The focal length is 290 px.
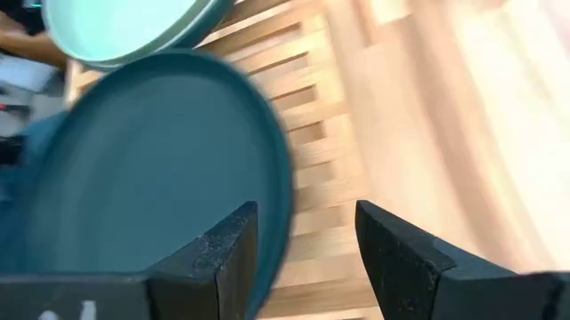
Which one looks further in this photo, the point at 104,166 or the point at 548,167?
the point at 548,167

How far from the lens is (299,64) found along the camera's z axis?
20.1 centimetres

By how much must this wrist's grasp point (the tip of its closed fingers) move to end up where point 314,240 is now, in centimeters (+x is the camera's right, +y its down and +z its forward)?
(0.7, 2.7, 5.4)

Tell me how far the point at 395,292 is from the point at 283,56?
0.169m

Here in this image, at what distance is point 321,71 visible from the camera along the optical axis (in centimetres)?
19.0

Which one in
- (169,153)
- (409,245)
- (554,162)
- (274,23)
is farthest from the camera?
(554,162)

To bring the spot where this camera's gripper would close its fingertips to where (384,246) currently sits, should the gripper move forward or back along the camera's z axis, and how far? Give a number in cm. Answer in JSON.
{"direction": "back", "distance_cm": 2.7}

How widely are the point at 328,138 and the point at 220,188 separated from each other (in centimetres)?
7.1

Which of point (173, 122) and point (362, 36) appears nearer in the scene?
point (173, 122)

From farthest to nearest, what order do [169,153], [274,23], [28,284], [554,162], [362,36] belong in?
[362,36], [554,162], [274,23], [169,153], [28,284]

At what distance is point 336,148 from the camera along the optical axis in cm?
17.3

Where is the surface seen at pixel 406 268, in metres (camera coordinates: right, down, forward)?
(0.031, 0.027, 0.071)

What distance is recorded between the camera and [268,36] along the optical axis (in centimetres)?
21.5

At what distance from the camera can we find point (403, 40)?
360mm

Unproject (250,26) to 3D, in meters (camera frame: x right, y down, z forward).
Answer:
(-0.025, -0.103, 0.220)

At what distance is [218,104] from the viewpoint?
0.597 ft

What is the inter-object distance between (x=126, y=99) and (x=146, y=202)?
0.255ft

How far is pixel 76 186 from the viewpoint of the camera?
203mm

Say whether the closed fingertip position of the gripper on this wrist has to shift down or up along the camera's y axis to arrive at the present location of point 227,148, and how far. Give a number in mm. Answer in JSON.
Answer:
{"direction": "up", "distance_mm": 26}

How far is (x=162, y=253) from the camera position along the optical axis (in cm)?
17.5

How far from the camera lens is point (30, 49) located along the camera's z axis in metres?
0.863

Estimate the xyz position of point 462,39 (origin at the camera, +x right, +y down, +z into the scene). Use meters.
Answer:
(0.210, -0.142, 0.335)

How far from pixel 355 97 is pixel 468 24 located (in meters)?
0.154

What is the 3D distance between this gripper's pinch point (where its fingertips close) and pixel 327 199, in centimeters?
6.0

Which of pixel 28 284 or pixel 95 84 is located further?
pixel 95 84

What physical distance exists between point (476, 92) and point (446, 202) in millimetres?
128

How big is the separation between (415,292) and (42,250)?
22.3 centimetres
